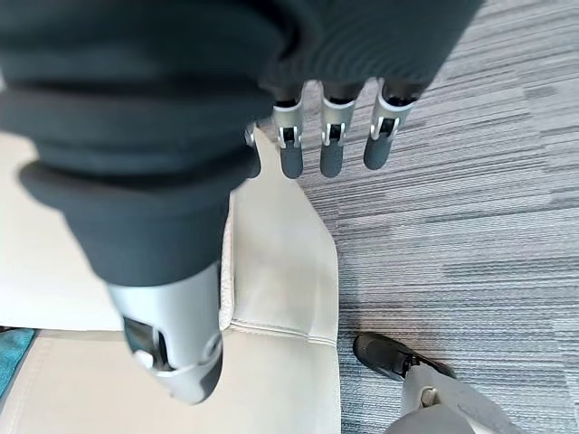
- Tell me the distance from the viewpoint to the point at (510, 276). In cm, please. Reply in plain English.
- Somewhere near 54.2 centimeters.
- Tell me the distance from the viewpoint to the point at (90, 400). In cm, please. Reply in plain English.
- Somewhere near 28.6 centimeters.
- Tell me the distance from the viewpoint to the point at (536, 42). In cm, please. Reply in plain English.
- Somewhere near 67.2 centimeters.
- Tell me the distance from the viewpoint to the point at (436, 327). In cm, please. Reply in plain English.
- Somewhere near 55.5 centimeters.
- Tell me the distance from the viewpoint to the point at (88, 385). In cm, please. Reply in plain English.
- Somewhere near 29.3 centimeters.
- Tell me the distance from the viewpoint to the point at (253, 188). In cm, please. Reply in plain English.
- Somewhere near 28.1 centimeters.
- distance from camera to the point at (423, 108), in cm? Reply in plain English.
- Looks like 72.0 centimeters.
